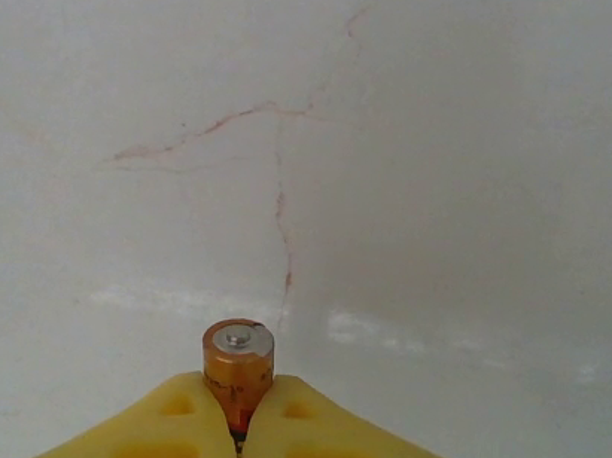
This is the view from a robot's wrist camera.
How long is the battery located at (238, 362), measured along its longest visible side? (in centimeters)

About 1.7 centimeters

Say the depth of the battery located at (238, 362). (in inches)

About 3.2 inches

